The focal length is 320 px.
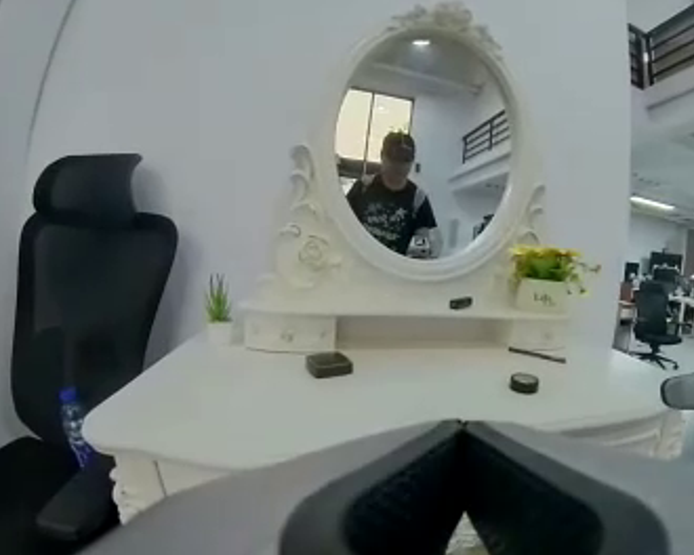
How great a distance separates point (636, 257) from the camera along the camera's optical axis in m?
3.21

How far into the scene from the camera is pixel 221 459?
324mm

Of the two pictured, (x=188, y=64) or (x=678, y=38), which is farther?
(x=678, y=38)

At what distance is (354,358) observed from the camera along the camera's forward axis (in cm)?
60.4

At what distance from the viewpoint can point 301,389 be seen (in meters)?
0.48

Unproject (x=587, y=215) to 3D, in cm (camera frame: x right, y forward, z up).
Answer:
(67.4, 71.7, 18.1)

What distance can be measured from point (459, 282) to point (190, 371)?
0.58 m

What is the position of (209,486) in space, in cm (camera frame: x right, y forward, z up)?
(-3.7, 7.3, -5.0)

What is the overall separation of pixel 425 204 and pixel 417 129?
7.67 inches

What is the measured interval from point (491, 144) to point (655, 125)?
9.298 feet

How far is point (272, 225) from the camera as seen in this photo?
2.560 ft

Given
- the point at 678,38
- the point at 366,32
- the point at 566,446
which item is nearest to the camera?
the point at 566,446

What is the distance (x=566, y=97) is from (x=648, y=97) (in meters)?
2.64

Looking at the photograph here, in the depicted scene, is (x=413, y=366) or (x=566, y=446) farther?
(x=413, y=366)

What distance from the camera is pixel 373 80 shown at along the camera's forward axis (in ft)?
2.29

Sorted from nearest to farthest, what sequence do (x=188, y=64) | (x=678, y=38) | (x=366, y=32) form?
1. (x=366, y=32)
2. (x=188, y=64)
3. (x=678, y=38)

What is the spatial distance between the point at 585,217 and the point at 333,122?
0.73 meters

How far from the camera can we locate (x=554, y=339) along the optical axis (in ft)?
2.03

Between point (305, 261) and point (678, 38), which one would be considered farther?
point (678, 38)

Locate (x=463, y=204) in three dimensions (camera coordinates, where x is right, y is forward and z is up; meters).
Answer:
(0.287, 0.749, 0.186)

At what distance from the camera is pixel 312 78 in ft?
2.36

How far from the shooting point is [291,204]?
726 millimetres

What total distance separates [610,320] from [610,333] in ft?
0.15
